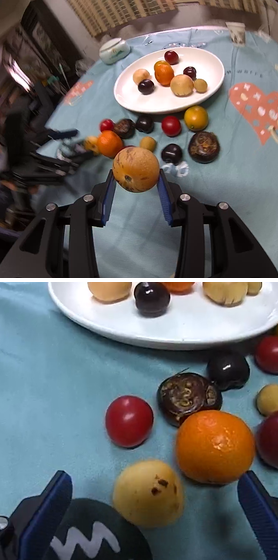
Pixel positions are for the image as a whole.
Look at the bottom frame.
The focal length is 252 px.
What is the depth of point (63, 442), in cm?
15.8
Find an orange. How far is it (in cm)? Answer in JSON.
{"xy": [215, 447], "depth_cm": 12.3}
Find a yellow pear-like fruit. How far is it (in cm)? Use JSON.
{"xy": [148, 493], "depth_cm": 11.4}
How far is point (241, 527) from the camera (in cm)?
13.2
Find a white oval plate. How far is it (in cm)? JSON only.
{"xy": [195, 326], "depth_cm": 21.2}
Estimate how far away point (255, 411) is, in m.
0.18
